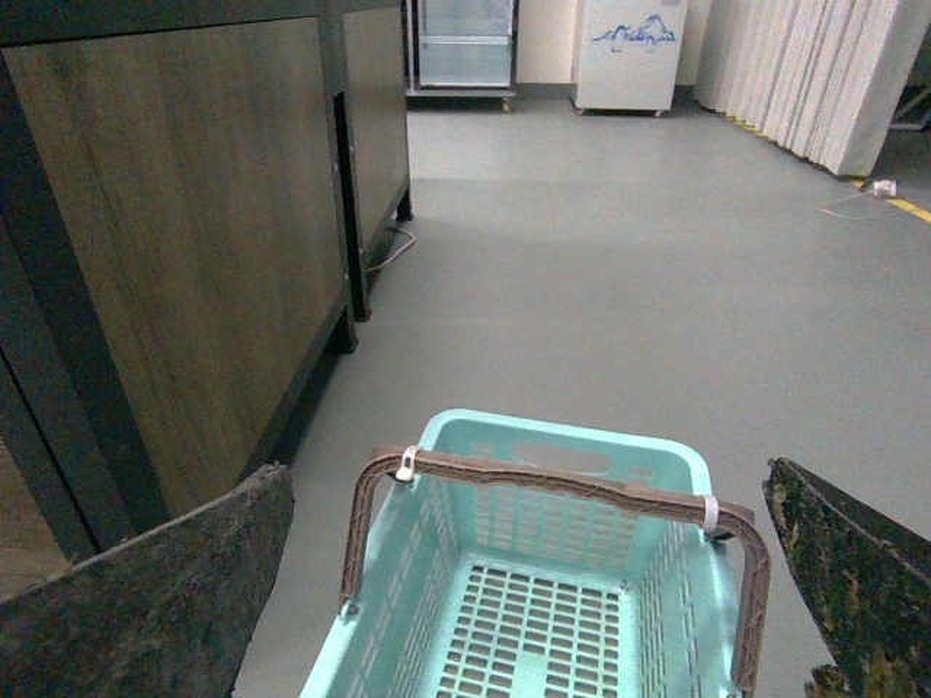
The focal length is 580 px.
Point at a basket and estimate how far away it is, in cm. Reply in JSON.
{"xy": [525, 580], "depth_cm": 65.9}
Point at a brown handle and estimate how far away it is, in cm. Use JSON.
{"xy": [645, 500], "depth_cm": 36.4}
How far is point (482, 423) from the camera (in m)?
0.59
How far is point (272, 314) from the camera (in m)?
0.74
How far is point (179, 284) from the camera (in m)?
0.52
